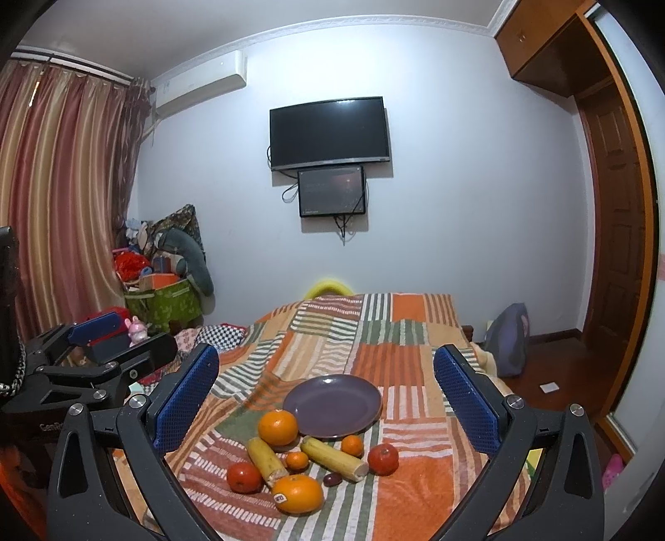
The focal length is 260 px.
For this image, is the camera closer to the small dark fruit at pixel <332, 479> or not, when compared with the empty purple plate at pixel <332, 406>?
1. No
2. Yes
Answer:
2. Yes
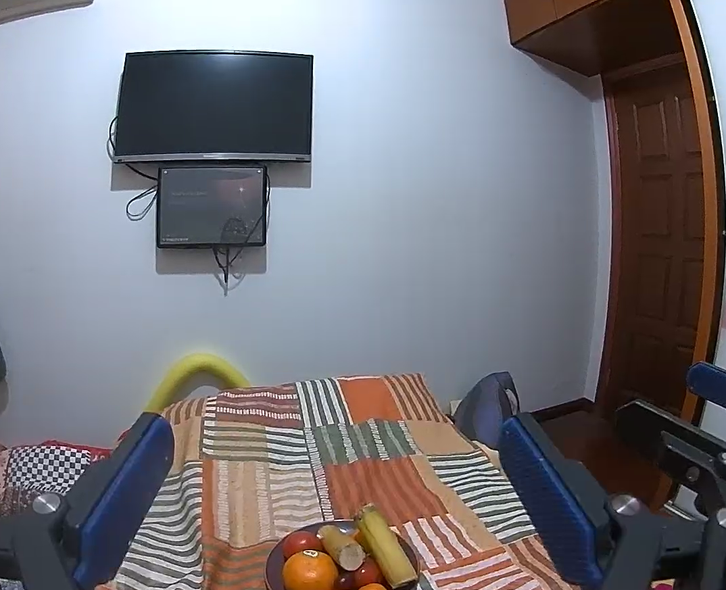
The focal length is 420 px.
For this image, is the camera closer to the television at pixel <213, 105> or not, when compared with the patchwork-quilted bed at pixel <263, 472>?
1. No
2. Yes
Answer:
1. No
